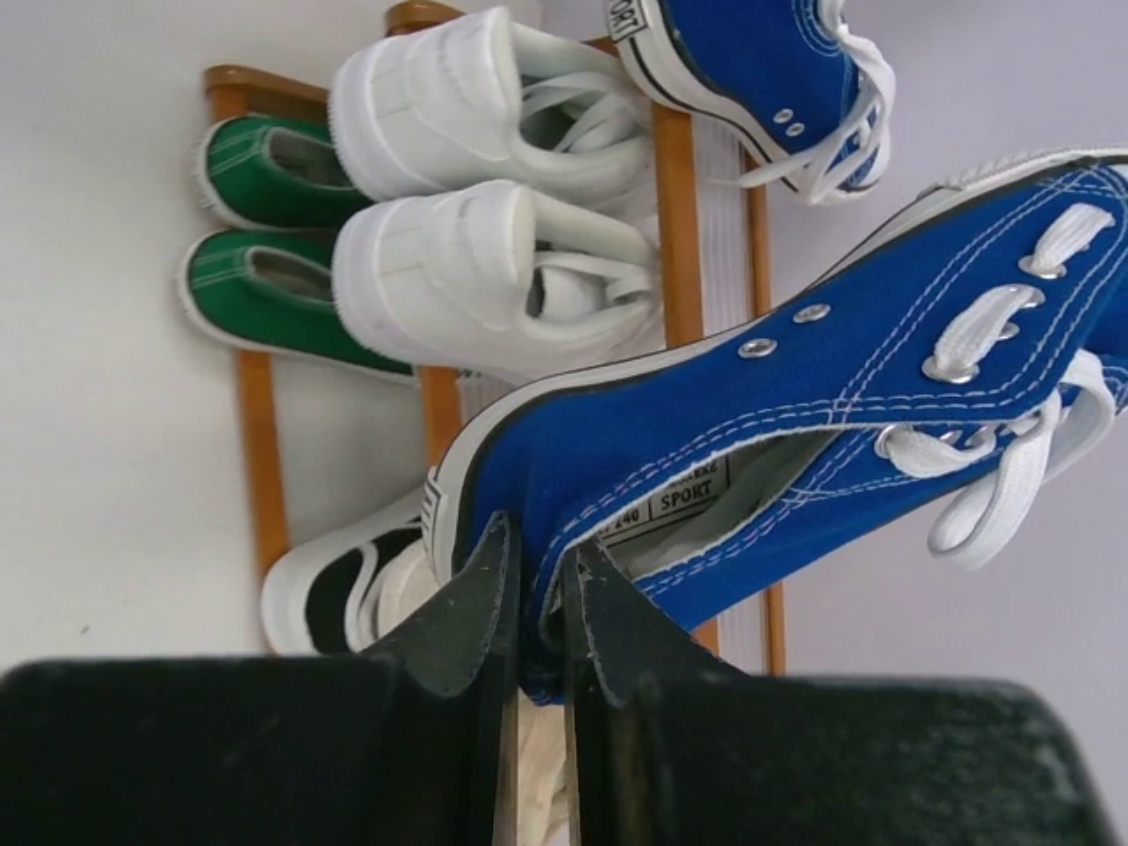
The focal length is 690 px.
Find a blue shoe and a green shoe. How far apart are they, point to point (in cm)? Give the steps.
Blue shoe: pixel (804, 89), depth ~ 29.3 cm
Green shoe: pixel (268, 171), depth ~ 37.3 cm
Difference in the image plane ~ 26.3 cm
Depth difference = 37.3 - 29.3 = 8.0 cm
Straight-line distance = sqrt(difference in the image plane**2 + depth difference**2) = sqrt(26.3**2 + 8.0**2) = 27.5 cm
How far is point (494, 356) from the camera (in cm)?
32.6
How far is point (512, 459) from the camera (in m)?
0.143
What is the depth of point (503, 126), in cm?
27.8
